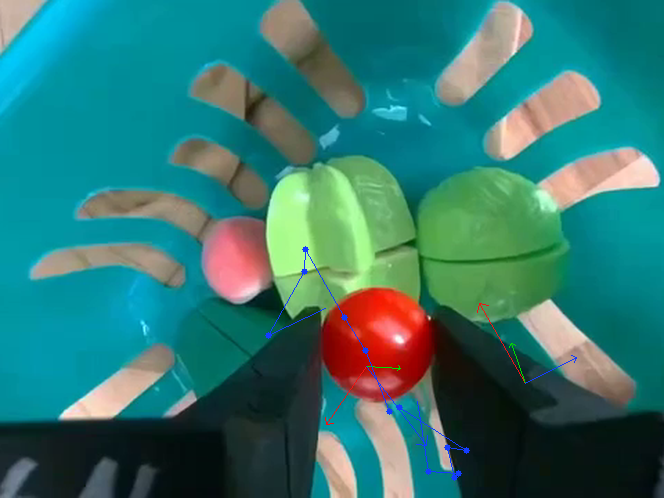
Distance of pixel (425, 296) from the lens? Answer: about 151 mm
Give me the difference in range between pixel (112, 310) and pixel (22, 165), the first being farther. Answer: about 84 mm
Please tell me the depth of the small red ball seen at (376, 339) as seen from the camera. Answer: about 93 mm
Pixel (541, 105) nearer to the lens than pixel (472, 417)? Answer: nope
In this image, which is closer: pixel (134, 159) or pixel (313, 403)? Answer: pixel (313, 403)
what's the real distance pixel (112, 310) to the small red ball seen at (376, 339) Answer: about 132 mm
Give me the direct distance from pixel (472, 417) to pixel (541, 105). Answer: about 124 mm
